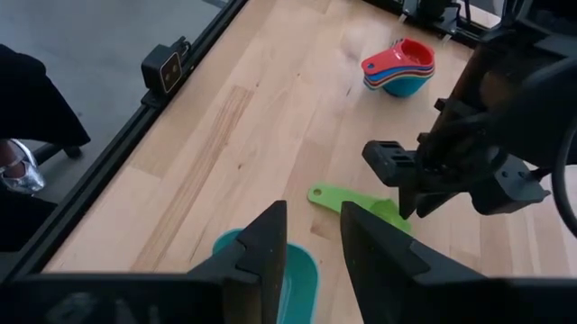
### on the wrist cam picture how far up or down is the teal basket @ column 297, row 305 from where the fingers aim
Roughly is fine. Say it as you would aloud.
eighteen centimetres down

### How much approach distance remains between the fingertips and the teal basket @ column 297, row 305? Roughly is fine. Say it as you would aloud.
twelve centimetres

